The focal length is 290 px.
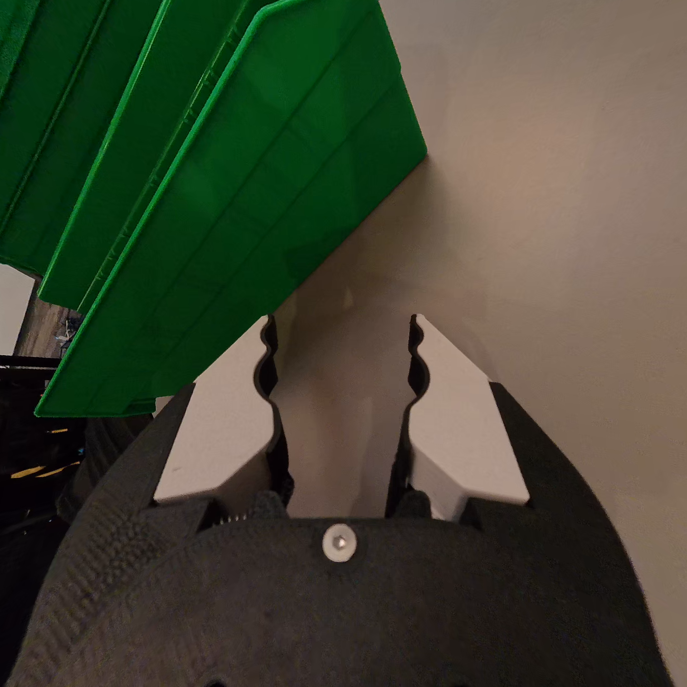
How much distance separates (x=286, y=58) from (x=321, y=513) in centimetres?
21.1

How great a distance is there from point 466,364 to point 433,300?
5.9 centimetres

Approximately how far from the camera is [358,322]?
0.573ft

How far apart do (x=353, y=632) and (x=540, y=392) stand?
0.114 metres

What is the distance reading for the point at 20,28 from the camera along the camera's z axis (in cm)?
19.6

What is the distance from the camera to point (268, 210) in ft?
0.458

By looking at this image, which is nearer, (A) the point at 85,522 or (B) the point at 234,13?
(A) the point at 85,522

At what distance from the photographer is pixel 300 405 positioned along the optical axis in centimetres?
19.3

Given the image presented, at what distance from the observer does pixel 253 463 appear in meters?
0.067

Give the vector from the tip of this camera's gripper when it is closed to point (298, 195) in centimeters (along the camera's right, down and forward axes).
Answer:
(-2.3, -5.7, -1.1)

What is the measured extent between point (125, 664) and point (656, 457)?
0.148 metres

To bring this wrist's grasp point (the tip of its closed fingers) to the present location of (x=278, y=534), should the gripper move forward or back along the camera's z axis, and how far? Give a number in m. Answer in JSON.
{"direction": "back", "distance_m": 0.102}

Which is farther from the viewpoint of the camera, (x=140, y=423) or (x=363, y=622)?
(x=140, y=423)

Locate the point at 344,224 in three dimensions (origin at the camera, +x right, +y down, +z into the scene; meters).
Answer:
(0.001, -0.072, 0.175)

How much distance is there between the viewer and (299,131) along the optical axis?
0.381 ft

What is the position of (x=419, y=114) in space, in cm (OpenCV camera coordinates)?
(4.4, -13.4, 16.8)

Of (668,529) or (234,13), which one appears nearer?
(668,529)

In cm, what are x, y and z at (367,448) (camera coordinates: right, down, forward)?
(1.3, 5.9, 16.1)

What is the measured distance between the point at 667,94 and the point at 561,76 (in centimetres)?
4.1

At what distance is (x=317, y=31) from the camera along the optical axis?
94 millimetres

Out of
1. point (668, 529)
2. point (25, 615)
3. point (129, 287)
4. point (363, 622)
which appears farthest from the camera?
point (25, 615)

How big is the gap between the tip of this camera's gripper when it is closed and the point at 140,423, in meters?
0.323

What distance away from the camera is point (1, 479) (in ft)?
1.385

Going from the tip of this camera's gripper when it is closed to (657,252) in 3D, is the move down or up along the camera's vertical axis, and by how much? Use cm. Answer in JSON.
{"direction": "up", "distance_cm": 1.8}

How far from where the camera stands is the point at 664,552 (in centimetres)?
9.4

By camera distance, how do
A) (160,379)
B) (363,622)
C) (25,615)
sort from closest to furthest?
(363,622) < (160,379) < (25,615)

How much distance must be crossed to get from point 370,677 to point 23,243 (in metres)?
0.408
